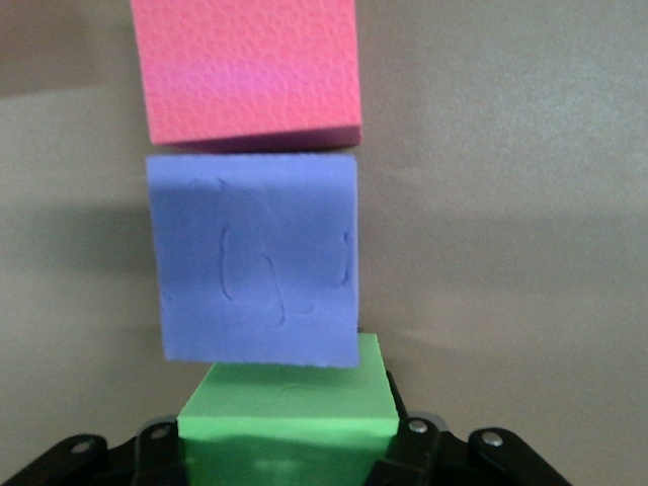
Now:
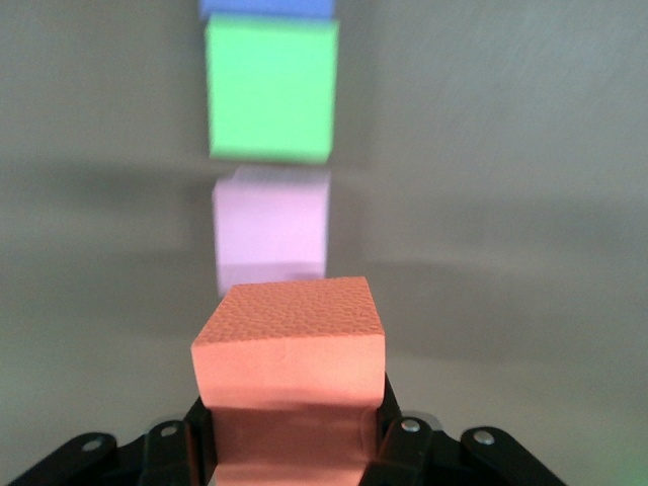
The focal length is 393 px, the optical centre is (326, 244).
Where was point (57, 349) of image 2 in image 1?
out of view
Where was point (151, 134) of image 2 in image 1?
[114, 403]
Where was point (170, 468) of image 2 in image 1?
on the gripper
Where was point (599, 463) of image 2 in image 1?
out of view
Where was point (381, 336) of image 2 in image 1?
moved
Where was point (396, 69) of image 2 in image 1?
[434, 324]
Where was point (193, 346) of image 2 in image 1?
moved
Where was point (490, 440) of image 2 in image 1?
on the gripper
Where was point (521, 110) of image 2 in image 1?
[620, 369]
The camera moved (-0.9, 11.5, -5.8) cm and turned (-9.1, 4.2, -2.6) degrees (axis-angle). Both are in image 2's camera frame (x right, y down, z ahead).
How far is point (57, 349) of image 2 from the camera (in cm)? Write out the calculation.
Match in image 1: out of view, so can't triangulate
Depth ~ 31.1 cm
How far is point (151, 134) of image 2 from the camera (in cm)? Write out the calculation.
Match in image 1: (114, 403)
Lens distortion: small
Corrected for the turn = (114, 403) rotated by (9.1, -4.2, 2.6) degrees = (81, 329)
Disparity in y = 329 - 134 = 195 px
Pixels from centre = 329 - 244 = 85 px
Depth = (focal length * move down - pixels from centre * move ahead) / disparity = (393 * 11.5 - 85 * (-5.8)) / 195 = (4519.5 - (-493)) / 195 = 5012.5 / 195 = 25.7 cm
